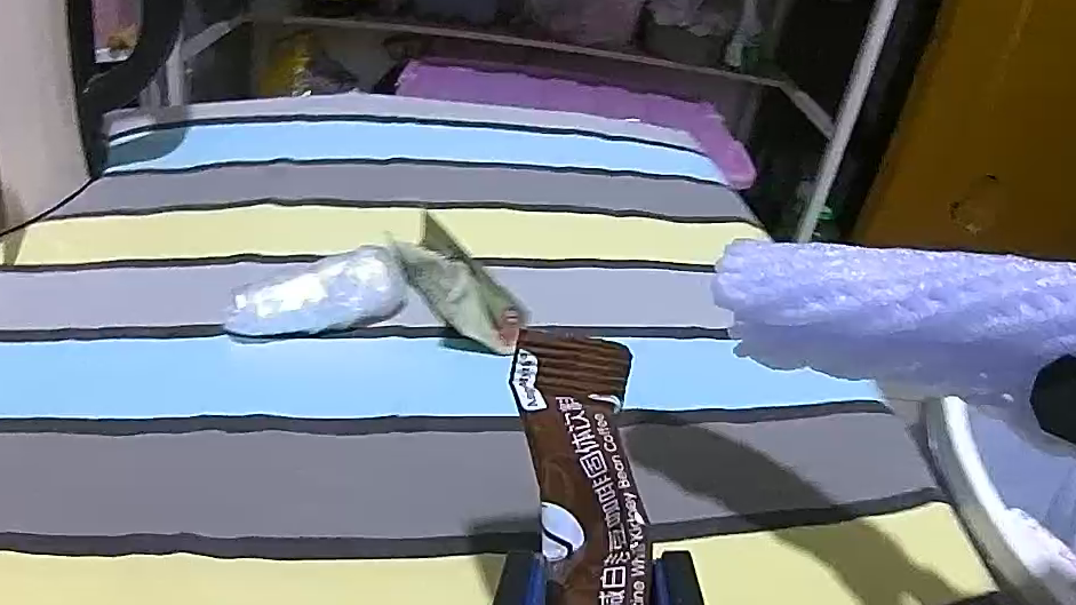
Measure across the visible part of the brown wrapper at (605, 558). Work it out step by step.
Actual size ≈ 1.8 cm
Opposite edges: (546, 564), (650, 555)
Size in the image = √((650 - 546)² + (564 - 555)²) = 104 px
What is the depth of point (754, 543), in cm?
23.1
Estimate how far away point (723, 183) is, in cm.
45.0
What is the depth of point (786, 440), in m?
0.272
